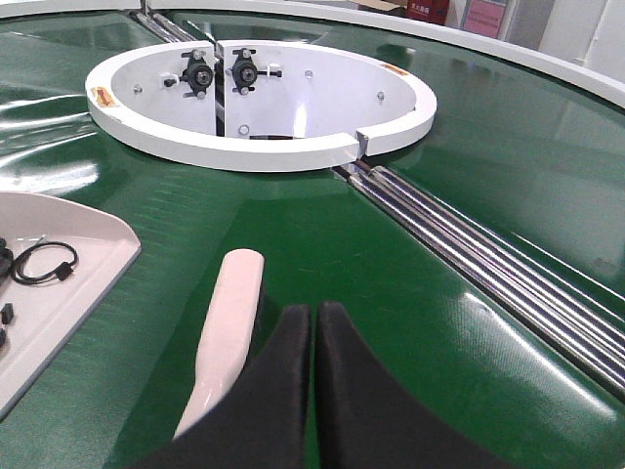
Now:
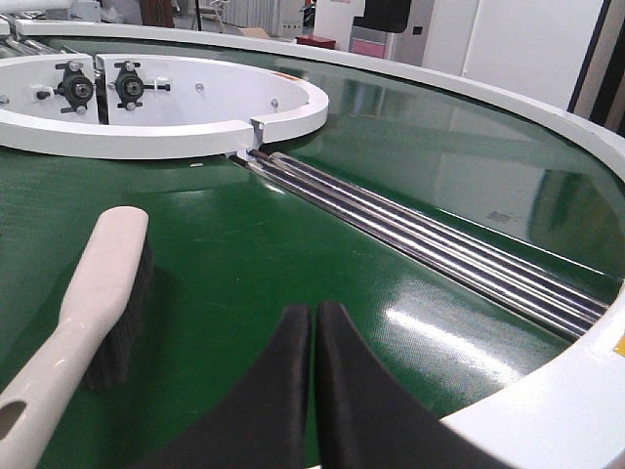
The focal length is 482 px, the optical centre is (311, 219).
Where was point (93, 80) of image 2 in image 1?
[213, 67]
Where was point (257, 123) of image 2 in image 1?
[362, 136]
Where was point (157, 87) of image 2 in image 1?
[270, 73]
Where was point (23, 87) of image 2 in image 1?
[154, 75]
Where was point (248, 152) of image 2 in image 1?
[351, 162]
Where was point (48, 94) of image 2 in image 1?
[174, 81]
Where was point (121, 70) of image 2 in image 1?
[238, 57]
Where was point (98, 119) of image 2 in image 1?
[214, 101]
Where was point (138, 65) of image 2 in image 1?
[253, 52]
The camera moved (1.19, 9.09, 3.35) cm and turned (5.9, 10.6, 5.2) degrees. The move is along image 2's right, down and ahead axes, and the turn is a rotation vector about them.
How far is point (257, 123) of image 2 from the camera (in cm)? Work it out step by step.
In image 1: (362, 136)
Lens distortion: small
With the camera's turn undone = (362, 136) rotated by (-5.9, -10.6, -5.2) degrees = (267, 186)
Parallax in y = 186 - 123 = 63 px
Pixels from centre = 186 - 219 = -33 px
Depth = (focal length * move down - pixels from centre * move ahead) / parallax = (482 * 9.09 - (-33) * 3.35) / 63 = (4381.38 - (-110.55)) / 63 = 4491.93 / 63 = 71.3 cm
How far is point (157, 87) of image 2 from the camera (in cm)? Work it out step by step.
In image 1: (270, 73)
Lens distortion: small
With the camera's turn undone = (270, 73) rotated by (-5.9, -10.6, -5.2) degrees = (169, 130)
Parallax in y = 130 - 87 = 43 px
Pixels from centre = 130 - 219 = -89 px
Depth = (focal length * move down - pixels from centre * move ahead) / parallax = (482 * 9.09 - (-89) * 3.35) / 43 = (4381.38 - (-298.15)) / 43 = 4679.53 / 43 = 108.8 cm
